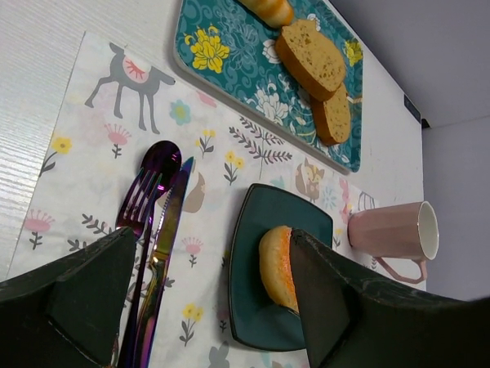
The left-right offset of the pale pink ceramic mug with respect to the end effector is 9.6 inches to the right.
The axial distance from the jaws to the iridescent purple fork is 3.6 inches.
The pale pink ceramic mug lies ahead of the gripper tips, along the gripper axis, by 6.8 inches.
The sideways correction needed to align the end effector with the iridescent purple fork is 2.8 inches to the left.
